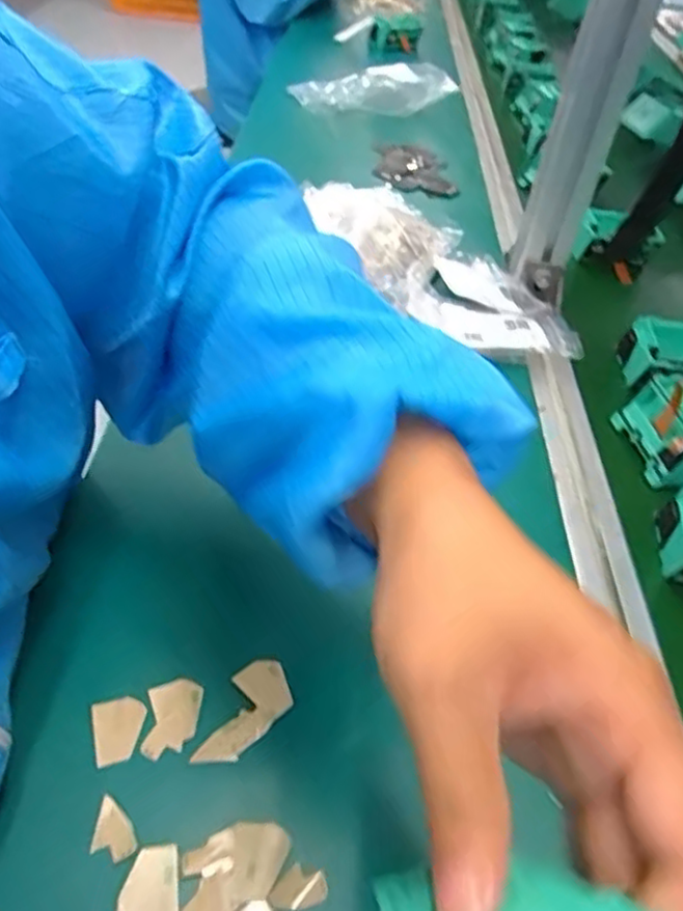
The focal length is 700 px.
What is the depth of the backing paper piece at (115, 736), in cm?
32.2
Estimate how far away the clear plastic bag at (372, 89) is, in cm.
96.7
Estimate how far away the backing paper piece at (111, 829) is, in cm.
29.1
